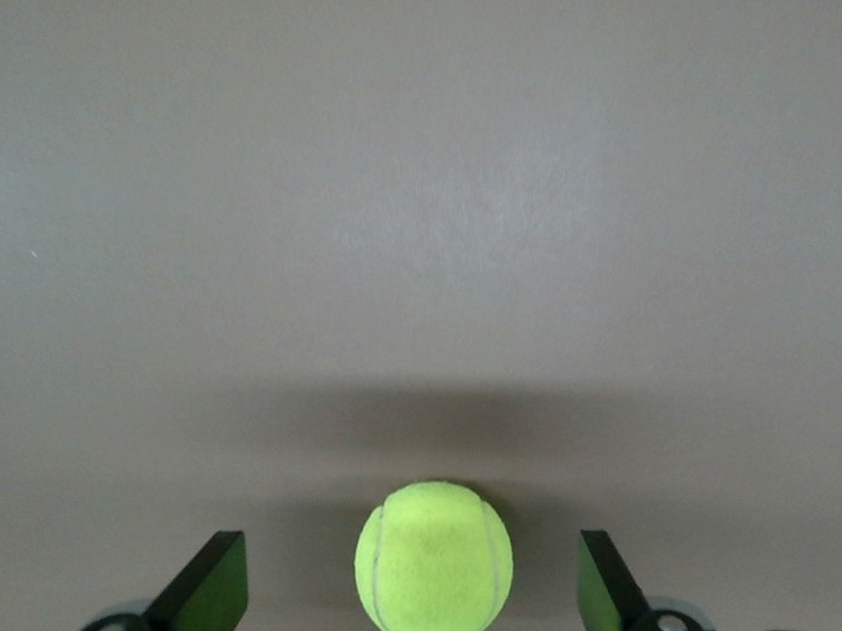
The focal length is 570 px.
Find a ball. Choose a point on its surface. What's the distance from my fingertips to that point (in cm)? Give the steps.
Where the fingertips would meet: pixel (414, 540), depth ~ 16.4 cm
Ball: pixel (434, 564), depth ~ 21.6 cm
Forward = object depth - fingertip depth = 21.6 - 16.4 = 5.2 cm
Right of the fingertips ~ 0.4 cm
Down from the fingertips ~ 2.9 cm
Distance = sqrt(forward**2 + right**2 + down**2) = sqrt(5.2**2 + 0.4**2 + 2.9**2) = 6.0 cm
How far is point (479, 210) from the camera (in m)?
0.260
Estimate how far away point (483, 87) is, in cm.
25.7
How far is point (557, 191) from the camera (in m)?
0.259
